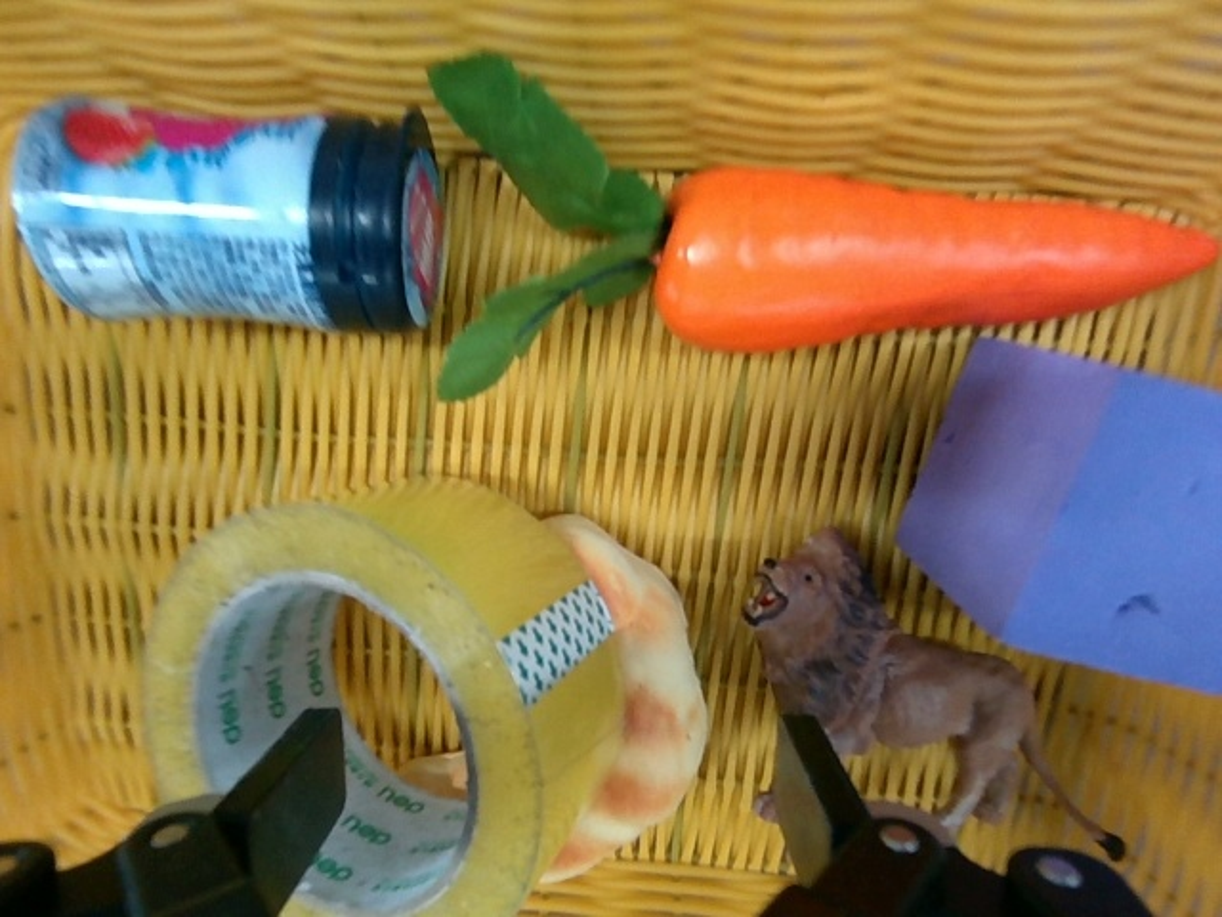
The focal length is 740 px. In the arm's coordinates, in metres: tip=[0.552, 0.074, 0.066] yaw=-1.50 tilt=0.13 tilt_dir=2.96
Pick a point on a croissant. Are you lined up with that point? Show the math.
Croissant: at (634, 705)
Spot straight below the gripper: (567, 730)
Gap right in the picture ≈ 0.014 m
Gap up in the picture ≈ -0.013 m, ignoring height (the point only appears above the landing spot because of the viewpoint)
Picture right, in the arm's axes = (cos(yaw), sin(yaw)) = (cos(-1.50), sin(-1.50)) = (0.071, -0.997)
Picture up, in the arm's axes = (-sin(yaw), cos(yaw)) = (0.997, 0.071)
Move = gap right · picture right + gap up · picture up = 0.014 · (0.071, -0.997) + (-0.013) · (0.997, 0.071) = (-0.012, -0.015) m
New position = tip + move = (0.552, 0.074) + (-0.012, -0.015) = (0.540, 0.059) m
Distance to move = √((-0.012)² + (-0.015)²) = 0.019 m
Lined up (within 0.02 m)? 0.019 < 0.02, so yes
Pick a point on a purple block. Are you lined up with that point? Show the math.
Purple block: at (1085, 520)
Spot straight below the gripper: (567, 730)
Gap right in the picture ≈ 0.109 m
Gap up in the picture ≈ 0.047 m
Picture right, in the arm's axes = (cos(yaw), sin(yaw)) = (cos(-1.50), sin(-1.50)) = (0.071, -0.997)
Picture up, in the arm's axes = (-sin(yaw), cos(yaw)) = (0.997, 0.071)
Move = gap right · picture right + gap up · picture up = 0.109 · (0.071, -0.997) + 0.047 · (0.997, 0.071) = (0.055, -0.105) m
New position = tip + move = (0.552, 0.074) + (0.055, -0.105) = (0.607, -0.031) m
Distance to move = √(0.055² + (-0.105)²) = 0.119 m
Lined up (within 0.02 m)? 0.119 ≥ 0.02, so no
